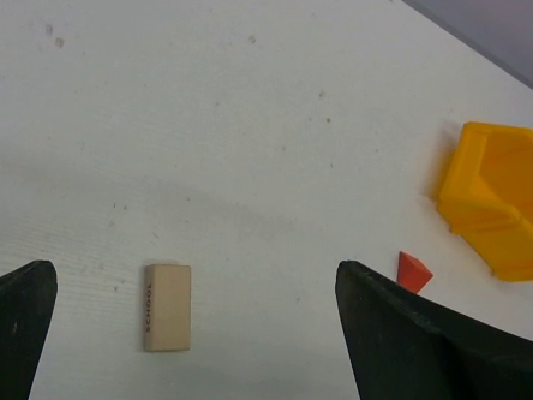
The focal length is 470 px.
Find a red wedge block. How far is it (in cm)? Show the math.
Pixel: (413, 276)
Endpoints: (399, 263), (424, 285)
Size in the image = √((424 - 399)² + (285 - 263)²) = 33 px
Physical size ≈ 3.4 cm
Depth = focal length × physical size / size in the image = 470 × 3.4 / 33 = 48.4 cm
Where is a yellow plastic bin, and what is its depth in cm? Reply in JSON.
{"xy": [481, 207], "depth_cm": 47.2}
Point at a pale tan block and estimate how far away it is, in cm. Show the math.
Pixel: (167, 282)
Endpoints: (168, 264), (168, 350)
Size in the image = 350 - 264 = 86 px
Physical size ≈ 5.8 cm
Depth = focal length × physical size / size in the image = 470 × 5.8 / 86 = 31.7 cm
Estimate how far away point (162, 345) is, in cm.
31.8
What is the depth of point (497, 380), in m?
0.066
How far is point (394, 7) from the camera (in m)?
0.562
